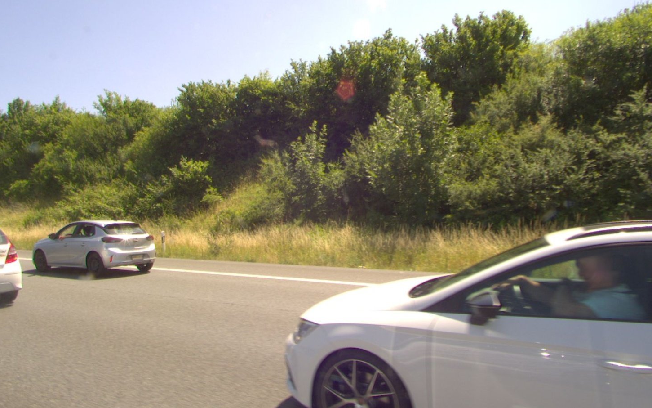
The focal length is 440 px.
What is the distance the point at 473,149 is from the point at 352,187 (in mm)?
5330

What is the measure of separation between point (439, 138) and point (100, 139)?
1196 inches

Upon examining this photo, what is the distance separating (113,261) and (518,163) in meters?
13.7

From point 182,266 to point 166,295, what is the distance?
537cm

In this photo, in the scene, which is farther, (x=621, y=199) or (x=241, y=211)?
(x=241, y=211)

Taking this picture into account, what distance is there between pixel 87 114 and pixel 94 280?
33529mm

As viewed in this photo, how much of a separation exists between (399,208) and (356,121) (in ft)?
30.2

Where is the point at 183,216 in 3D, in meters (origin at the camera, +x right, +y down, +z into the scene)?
(-8.25, 0.68, 25.07)

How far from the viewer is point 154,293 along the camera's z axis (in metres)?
8.68

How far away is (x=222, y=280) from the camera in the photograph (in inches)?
415

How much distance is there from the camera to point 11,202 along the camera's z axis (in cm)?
3724

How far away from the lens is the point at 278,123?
31.8 metres

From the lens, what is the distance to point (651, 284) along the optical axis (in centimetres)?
301

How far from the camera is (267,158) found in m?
27.8

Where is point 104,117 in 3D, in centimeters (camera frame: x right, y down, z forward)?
(-1932, -721, 3780)

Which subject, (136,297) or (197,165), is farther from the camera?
(197,165)

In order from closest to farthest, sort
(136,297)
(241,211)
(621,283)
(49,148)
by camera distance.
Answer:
(621,283) < (136,297) < (241,211) < (49,148)

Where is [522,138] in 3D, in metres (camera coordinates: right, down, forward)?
(7.16, -2.28, 16.53)

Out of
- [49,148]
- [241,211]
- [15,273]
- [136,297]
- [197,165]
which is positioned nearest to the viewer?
[15,273]

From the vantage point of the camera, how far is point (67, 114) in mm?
42419

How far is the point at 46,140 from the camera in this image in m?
40.9

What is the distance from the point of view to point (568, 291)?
361 cm

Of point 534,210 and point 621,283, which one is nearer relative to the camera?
point 621,283
